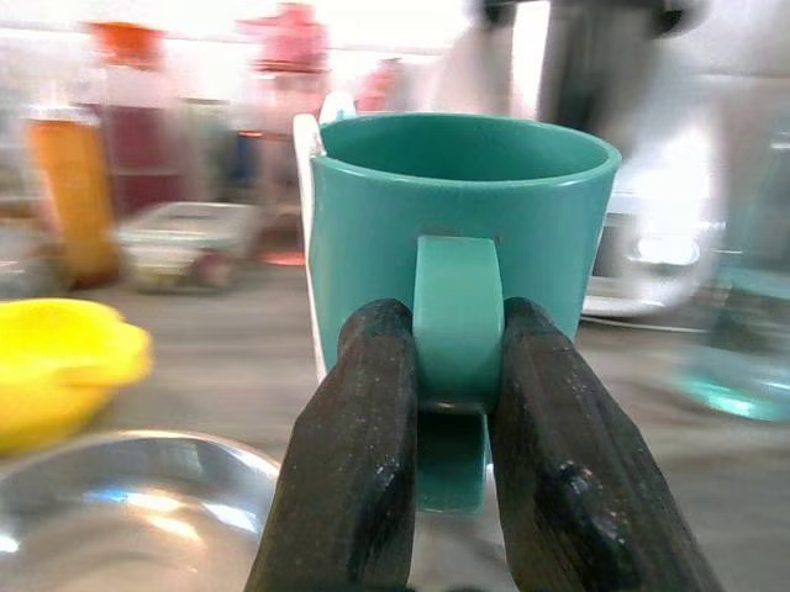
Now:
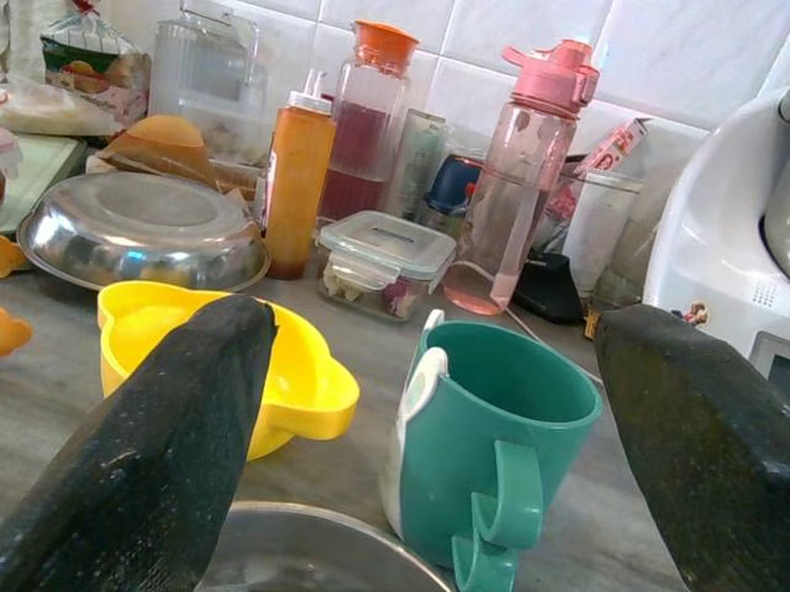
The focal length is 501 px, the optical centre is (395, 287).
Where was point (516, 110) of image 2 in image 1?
[270, 75]
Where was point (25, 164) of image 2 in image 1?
out of view
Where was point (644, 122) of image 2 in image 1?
[397, 62]
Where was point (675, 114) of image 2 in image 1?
[420, 48]
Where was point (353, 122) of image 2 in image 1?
[127, 124]
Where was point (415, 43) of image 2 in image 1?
[161, 34]
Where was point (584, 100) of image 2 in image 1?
[323, 53]
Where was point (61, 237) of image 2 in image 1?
out of view
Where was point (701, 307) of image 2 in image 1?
hidden
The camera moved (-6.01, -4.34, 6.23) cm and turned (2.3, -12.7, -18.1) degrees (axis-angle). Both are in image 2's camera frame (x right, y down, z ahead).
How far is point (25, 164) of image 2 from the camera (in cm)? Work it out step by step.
Match in image 1: out of view, so can't triangulate
Depth by eye ≈ 50.9 cm
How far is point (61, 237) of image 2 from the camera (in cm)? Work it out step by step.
Match in image 1: out of view, so can't triangulate
Depth by eye ≈ 33.7 cm
